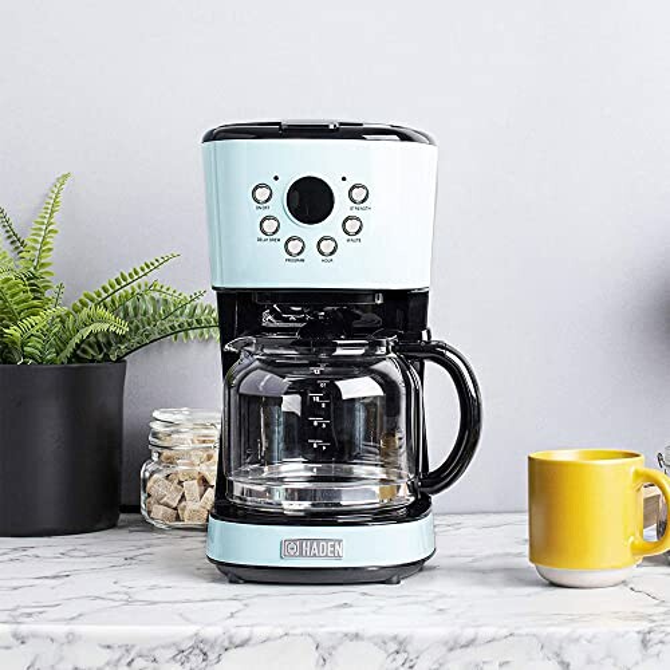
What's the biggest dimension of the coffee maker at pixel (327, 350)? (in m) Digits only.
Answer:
0.35
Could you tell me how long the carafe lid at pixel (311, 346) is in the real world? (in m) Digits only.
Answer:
0.13
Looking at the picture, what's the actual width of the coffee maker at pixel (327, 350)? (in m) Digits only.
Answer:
0.18
